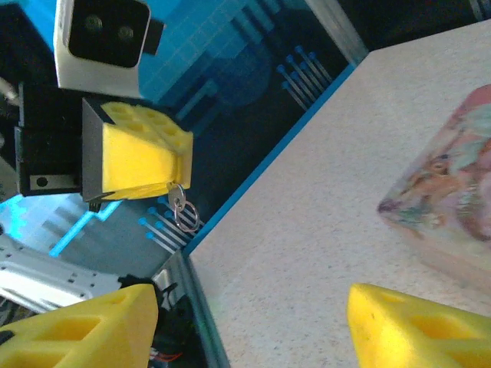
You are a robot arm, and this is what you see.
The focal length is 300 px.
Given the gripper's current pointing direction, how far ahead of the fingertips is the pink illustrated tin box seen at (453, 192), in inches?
6.0 in

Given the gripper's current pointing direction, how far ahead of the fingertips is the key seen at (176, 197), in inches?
2.6 in

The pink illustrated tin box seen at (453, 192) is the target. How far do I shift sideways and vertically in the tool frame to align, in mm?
Right 170 mm, then down 42 mm

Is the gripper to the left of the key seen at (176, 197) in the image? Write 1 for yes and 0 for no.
0

